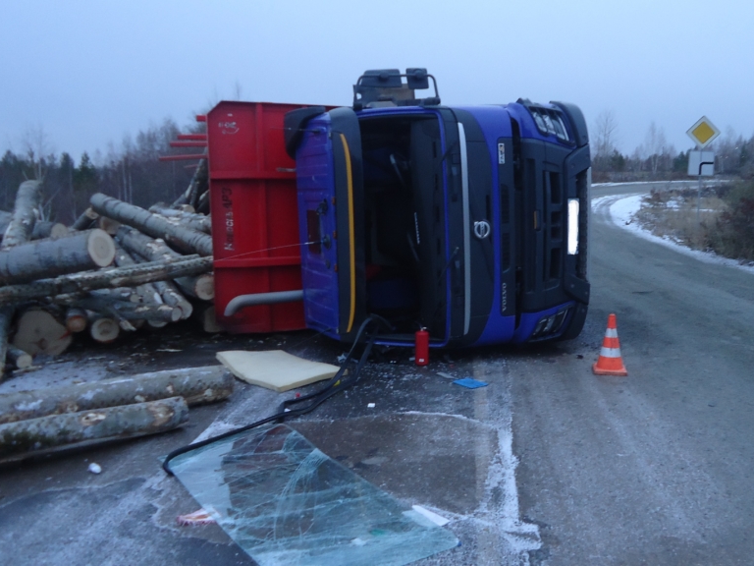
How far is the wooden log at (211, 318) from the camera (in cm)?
829.7
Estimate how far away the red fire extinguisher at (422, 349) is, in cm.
693.6
